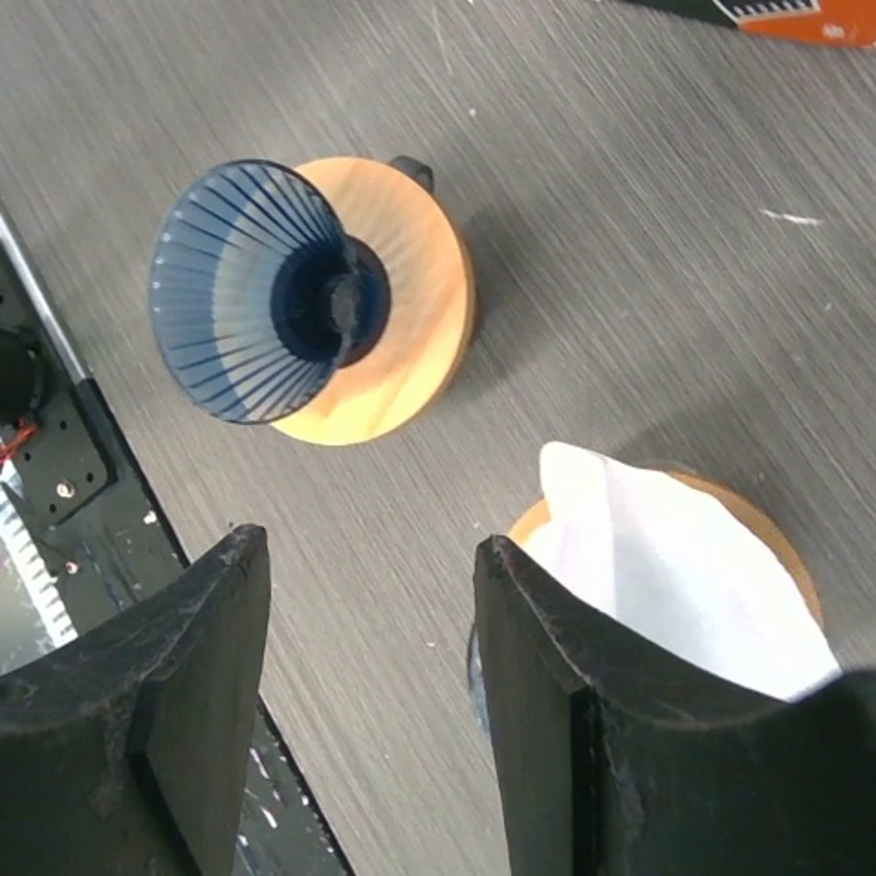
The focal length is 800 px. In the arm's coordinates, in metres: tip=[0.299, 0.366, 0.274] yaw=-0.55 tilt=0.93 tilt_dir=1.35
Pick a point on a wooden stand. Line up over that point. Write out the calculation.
Wooden stand: pixel (382, 389)
Where the gripper would land: (588, 477)
Offset right in the image ≈ -0.068 m
Offset up in the image ≈ 0.040 m
Image right, in the arm's axes = (cos(yaw), sin(yaw)) = (cos(-0.55), sin(-0.55)) = (0.853, -0.523)
Image up, in the arm's axes = (-sin(yaw), cos(yaw)) = (0.523, 0.853)
Move = offset right × image right + offset up × image up = -0.068 × (0.853, -0.523) + 0.040 × (0.523, 0.853) = (-0.037, 0.070) m
New position = tip + move = (0.299, 0.366) + (-0.037, 0.070) = (0.262, 0.436) m
Distance to move = √((-0.037)² + 0.070²) = 0.079 m
Lined up to begin with (within 0.02 m)? 0.079 ≥ 0.02, so no
